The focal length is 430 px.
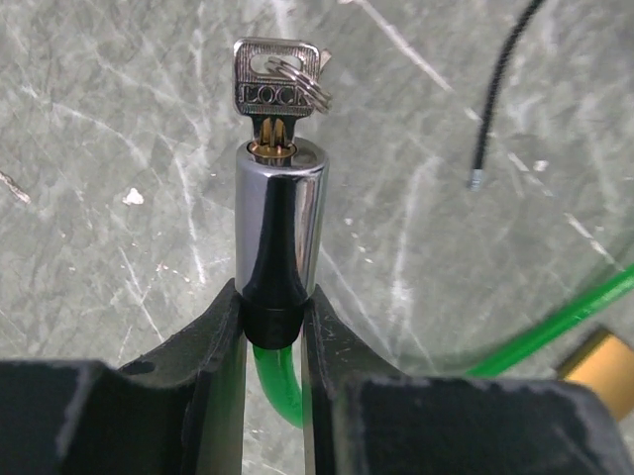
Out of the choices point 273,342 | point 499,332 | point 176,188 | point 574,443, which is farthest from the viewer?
point 499,332

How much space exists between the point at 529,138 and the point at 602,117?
0.05m

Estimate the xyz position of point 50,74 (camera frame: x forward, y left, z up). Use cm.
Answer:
(24.6, 15.9, 9.7)

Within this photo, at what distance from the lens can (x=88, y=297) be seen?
273 millimetres

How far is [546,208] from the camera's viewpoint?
285mm

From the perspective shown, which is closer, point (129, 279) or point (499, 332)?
point (129, 279)

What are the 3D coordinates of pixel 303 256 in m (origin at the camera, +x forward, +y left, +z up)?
(0.115, 0.004, -0.005)

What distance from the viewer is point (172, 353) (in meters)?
0.08

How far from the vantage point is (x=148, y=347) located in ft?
0.93

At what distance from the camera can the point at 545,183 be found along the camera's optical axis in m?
0.28

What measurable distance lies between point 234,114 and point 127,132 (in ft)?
0.22

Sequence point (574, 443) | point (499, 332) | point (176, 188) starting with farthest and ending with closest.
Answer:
point (499, 332), point (176, 188), point (574, 443)

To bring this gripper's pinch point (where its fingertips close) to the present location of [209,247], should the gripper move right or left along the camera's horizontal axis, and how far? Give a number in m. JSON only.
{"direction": "left", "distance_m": 0.057}

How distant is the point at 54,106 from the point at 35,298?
0.407ft

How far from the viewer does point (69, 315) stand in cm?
27.5

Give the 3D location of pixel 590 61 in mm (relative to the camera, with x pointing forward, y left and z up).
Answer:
(269, -168, 108)

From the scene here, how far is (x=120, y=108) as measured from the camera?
0.829 feet

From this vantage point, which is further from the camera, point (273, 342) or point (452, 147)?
point (452, 147)

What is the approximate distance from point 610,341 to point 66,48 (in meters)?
0.39

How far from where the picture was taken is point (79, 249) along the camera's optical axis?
0.876 ft

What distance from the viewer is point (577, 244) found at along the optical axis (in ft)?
0.96

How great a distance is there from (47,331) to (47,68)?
167 millimetres

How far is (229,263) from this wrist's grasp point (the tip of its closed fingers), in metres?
0.14

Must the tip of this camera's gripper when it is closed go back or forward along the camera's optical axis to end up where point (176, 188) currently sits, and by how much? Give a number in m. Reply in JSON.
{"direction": "forward", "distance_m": 0.116}

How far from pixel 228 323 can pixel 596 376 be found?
295 mm

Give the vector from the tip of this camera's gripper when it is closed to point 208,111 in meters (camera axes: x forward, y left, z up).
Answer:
(0.108, 0.053, 0.095)

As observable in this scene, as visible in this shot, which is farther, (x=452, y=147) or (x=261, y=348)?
(x=452, y=147)
